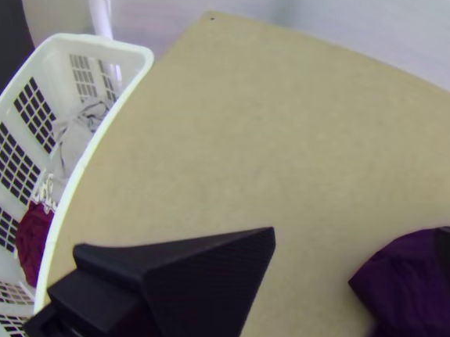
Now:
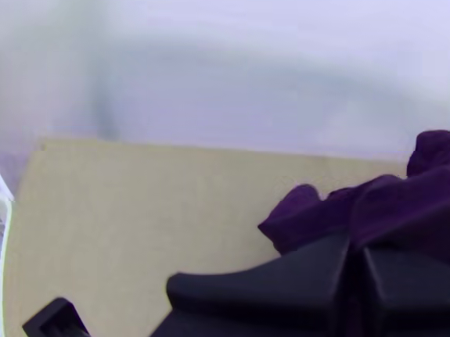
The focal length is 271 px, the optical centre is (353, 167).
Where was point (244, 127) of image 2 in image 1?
[422, 66]
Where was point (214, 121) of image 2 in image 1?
[397, 51]
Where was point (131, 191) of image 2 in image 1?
[321, 76]
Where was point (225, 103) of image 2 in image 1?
[414, 38]
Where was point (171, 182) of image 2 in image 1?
[363, 82]
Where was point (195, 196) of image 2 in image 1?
[386, 101]
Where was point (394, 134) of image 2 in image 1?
out of view
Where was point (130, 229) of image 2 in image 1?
[317, 107]
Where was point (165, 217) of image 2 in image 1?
[357, 108]
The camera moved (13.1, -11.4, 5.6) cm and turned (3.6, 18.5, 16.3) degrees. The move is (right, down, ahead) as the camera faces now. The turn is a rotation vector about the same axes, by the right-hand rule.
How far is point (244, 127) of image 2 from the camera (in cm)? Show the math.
Same point in image 1: (422, 66)
Lens distortion: too large to triangulate
Depth by eye ≈ 52.8 cm
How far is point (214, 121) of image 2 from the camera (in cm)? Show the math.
Same point in image 1: (397, 51)
Lens distortion: too large to triangulate
Depth by eye ≈ 48.8 cm
